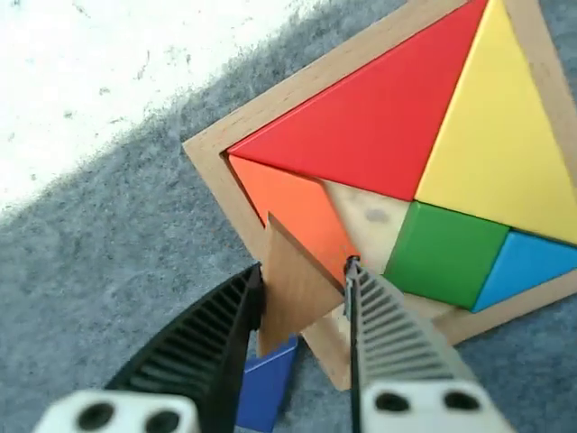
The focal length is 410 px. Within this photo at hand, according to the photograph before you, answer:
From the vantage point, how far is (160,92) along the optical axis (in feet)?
0.464

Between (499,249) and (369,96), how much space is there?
7.0cm

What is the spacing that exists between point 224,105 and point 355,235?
6.6 cm

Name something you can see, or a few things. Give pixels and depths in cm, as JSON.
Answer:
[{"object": "tan triangle", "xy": [290, 292], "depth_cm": 12.5}]

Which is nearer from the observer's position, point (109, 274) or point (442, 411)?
point (442, 411)

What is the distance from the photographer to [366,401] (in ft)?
0.241

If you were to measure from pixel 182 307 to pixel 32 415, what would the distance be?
0.093 meters

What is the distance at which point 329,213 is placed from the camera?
14.2cm

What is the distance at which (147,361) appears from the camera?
87 mm

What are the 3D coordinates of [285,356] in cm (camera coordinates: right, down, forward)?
(-0.1, 5.5, 16.1)

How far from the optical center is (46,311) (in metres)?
0.170

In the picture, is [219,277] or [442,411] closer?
[442,411]

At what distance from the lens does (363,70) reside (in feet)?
0.420

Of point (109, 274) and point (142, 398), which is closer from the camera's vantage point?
point (142, 398)

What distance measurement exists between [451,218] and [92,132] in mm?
130

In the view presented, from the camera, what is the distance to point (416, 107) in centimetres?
13.0

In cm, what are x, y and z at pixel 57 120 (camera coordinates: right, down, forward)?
(-8.3, -3.4, 14.6)

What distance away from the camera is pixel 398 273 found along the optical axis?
0.148m
